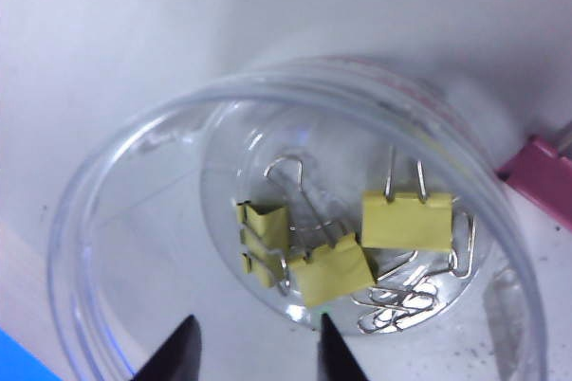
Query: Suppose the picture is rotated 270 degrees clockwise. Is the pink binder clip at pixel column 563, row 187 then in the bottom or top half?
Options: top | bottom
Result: top
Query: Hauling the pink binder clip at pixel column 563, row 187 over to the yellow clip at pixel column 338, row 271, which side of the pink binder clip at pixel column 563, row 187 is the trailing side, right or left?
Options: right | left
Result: right
